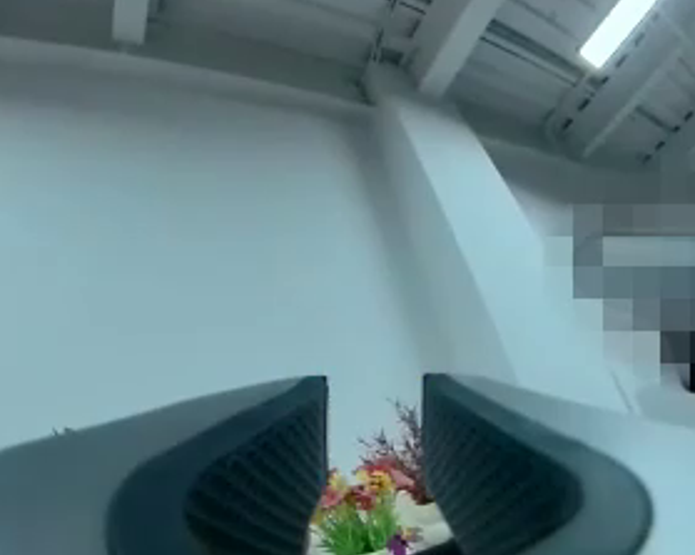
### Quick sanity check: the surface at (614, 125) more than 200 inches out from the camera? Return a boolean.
False

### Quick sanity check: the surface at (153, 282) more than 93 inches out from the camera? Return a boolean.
False

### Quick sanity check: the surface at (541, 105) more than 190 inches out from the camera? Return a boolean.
False

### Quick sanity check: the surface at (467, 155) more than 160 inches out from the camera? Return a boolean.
False

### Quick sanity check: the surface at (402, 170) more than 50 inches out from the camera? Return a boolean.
True

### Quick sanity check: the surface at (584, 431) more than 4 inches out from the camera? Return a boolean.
False

